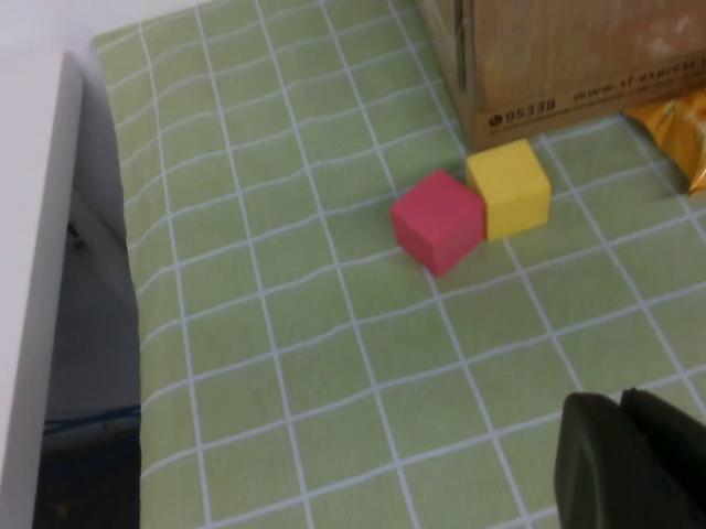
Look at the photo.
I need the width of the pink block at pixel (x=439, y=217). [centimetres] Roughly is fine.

5

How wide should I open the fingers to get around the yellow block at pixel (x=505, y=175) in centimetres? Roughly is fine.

4

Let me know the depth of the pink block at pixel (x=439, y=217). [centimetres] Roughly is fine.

37

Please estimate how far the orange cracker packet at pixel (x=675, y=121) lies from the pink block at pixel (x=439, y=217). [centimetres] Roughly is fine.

16

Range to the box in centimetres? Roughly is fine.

38

